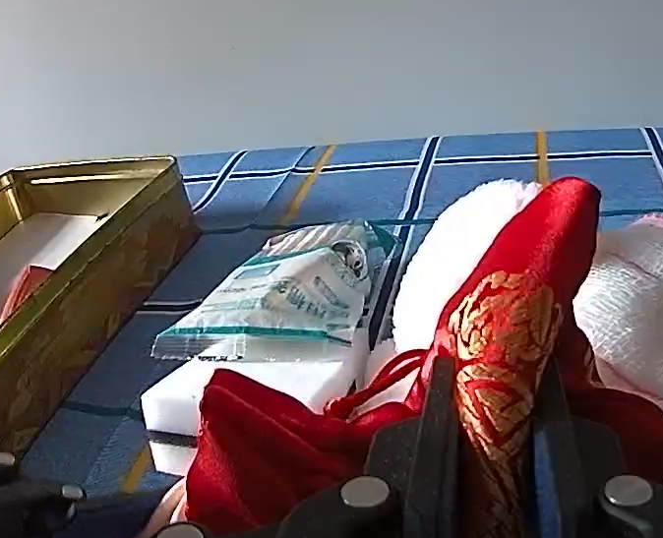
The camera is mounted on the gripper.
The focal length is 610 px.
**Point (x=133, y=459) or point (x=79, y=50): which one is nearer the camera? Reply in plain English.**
That's point (x=133, y=459).

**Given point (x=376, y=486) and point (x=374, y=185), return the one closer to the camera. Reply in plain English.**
It's point (x=376, y=486).

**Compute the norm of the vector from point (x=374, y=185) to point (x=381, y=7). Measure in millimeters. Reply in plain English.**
Looks like 131 millimetres.

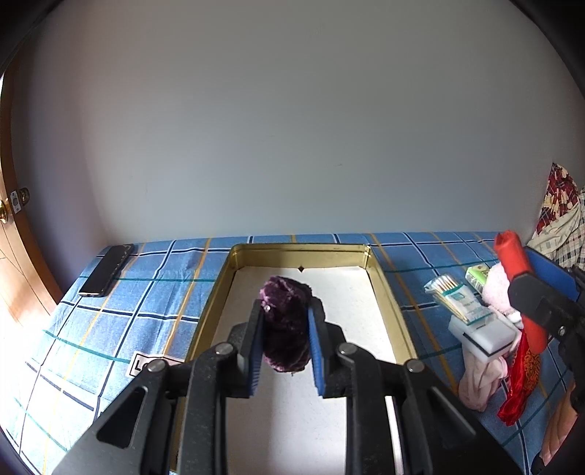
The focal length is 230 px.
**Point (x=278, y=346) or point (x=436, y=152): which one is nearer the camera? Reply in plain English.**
That's point (x=278, y=346).

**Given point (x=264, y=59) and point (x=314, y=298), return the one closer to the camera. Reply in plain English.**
It's point (x=314, y=298).

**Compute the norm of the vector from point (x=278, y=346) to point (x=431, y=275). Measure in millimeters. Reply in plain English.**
Looks like 325 millimetres.

